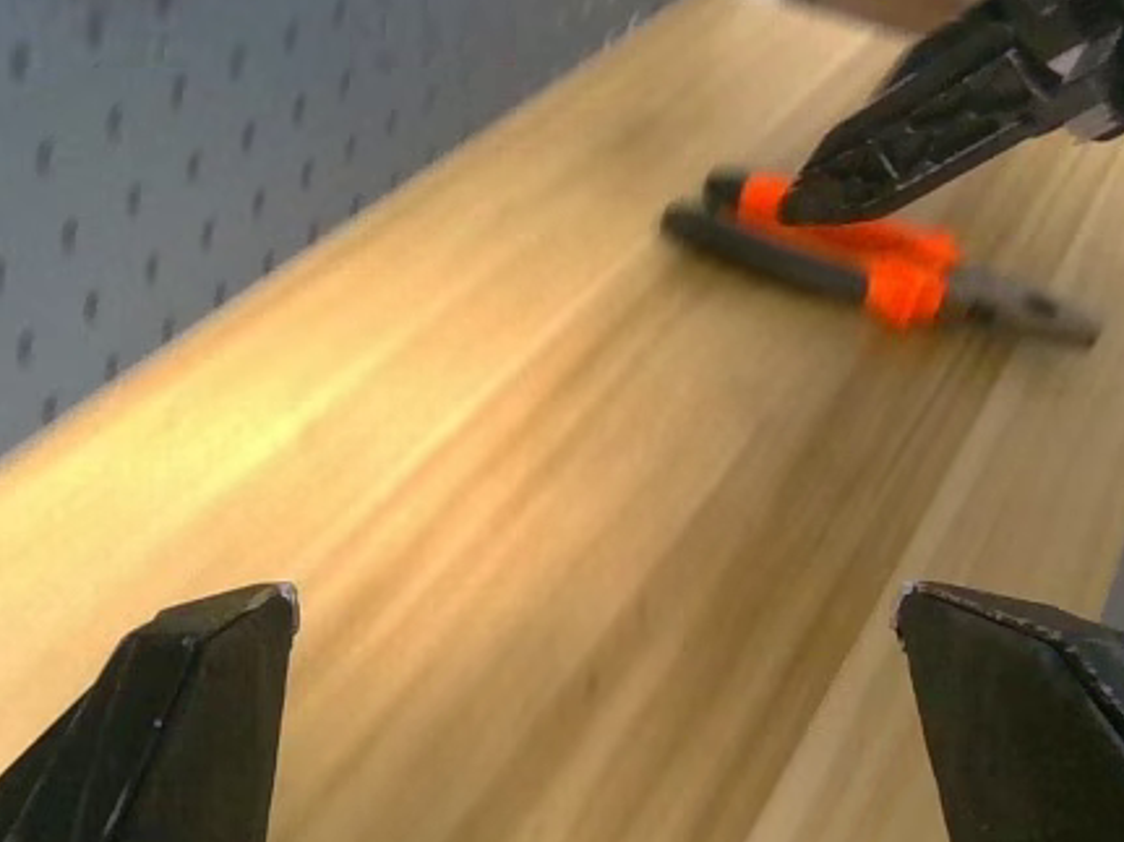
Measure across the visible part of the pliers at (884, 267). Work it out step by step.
Real size ≈ 15.5 cm
Endpoints: (693, 203), (1096, 338)
Size in the image = √((1096 - 693)² + (338 - 203)²) = 425 px
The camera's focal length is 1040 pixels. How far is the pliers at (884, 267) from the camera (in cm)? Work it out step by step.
Depth = focal length × real size / size in the image = 1040 × 15.5 / 425 = 37.9 cm
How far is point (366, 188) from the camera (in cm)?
40.9
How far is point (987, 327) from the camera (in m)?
0.375
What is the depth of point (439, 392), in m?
0.344
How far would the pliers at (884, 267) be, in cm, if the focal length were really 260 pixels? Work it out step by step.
Depth = focal length × real size / size in the image = 260 × 15.5 / 425 = 9.5 cm
